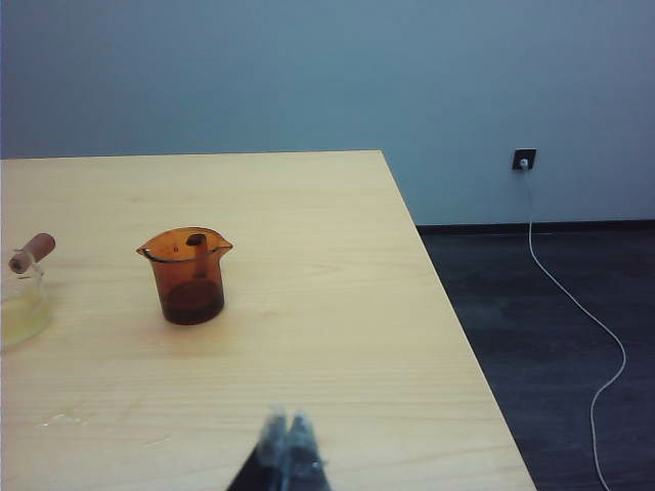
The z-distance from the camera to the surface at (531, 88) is 180.2 cm.
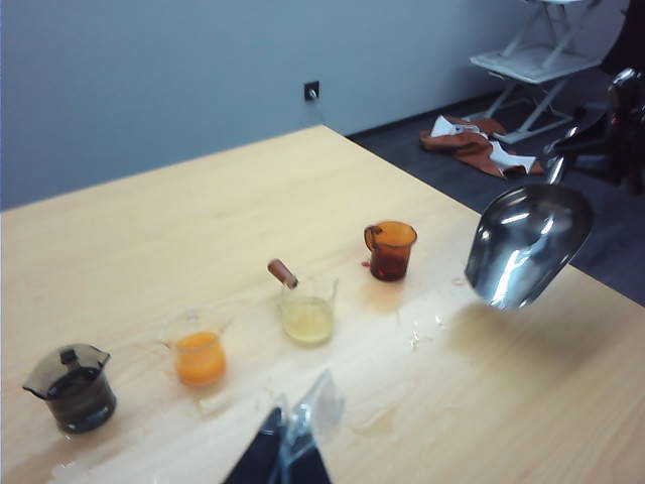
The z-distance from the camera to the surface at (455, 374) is 48.5 cm.
